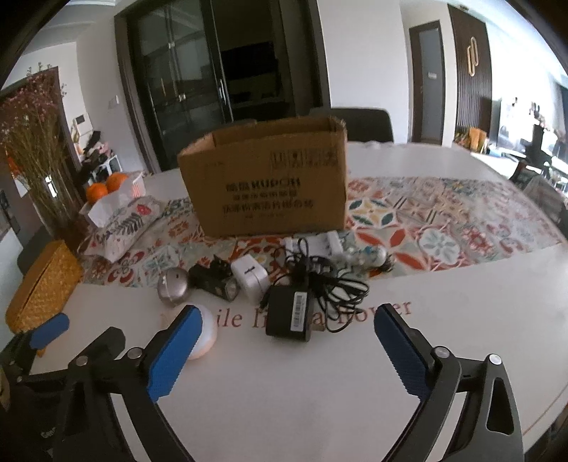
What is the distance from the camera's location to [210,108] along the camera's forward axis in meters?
1.375

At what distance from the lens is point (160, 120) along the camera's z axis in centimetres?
139.7

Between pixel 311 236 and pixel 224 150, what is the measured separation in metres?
0.171

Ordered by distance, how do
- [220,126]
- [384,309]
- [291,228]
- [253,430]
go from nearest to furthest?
[384,309] < [253,430] < [291,228] < [220,126]

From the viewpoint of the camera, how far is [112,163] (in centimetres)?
139.8

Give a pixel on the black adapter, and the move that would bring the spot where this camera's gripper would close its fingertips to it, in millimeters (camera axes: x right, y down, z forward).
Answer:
[289, 313], offset (1, 28, 71)

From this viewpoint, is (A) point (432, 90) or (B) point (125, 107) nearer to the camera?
(B) point (125, 107)

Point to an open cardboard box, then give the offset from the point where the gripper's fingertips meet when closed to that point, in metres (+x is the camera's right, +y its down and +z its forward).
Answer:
[264, 181], offset (-0.031, -0.119, 0.148)

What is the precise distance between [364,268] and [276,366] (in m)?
0.160

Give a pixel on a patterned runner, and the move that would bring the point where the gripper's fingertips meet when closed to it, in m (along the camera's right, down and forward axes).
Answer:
(443, 227), offset (0.266, -0.066, 0.176)

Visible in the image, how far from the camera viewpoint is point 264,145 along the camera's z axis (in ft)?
0.800

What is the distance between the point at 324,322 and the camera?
22.3 centimetres

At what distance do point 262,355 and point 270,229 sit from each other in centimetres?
18.8

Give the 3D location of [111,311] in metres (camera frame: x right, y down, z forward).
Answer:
(-0.286, 0.108, 0.260)

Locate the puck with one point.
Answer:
[206,336]

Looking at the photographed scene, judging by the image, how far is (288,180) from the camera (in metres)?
0.273

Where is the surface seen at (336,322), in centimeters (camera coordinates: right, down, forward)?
(5.3, 8.3, 22.0)

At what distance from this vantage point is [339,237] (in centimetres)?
31.9

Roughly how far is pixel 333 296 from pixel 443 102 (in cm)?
318.2

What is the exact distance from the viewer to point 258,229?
1.099 feet

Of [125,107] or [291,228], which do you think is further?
[125,107]
